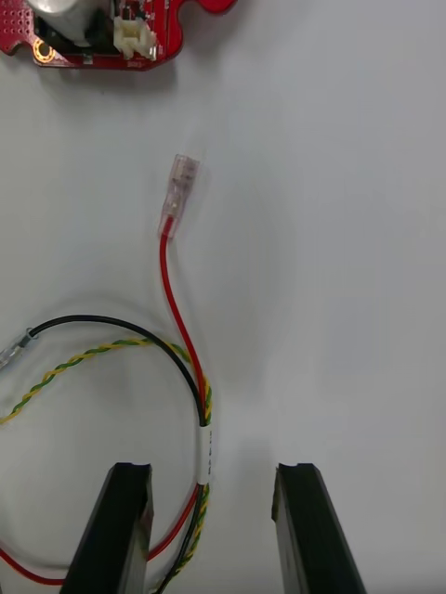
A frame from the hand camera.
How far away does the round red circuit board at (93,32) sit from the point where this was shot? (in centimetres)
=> The camera sees the round red circuit board at (93,32) at a depth of 8.3 cm.
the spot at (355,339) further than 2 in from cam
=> Yes
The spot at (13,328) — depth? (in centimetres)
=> The estimated depth of the spot at (13,328) from the camera is 11.7 cm.
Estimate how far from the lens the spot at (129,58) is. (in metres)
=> Seen from the camera, the spot at (129,58) lies at a depth of 0.091 m.
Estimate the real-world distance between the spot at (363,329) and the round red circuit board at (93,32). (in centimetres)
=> Between the spot at (363,329) and the round red circuit board at (93,32), the distance is 11.1 cm.
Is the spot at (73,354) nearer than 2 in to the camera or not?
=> No
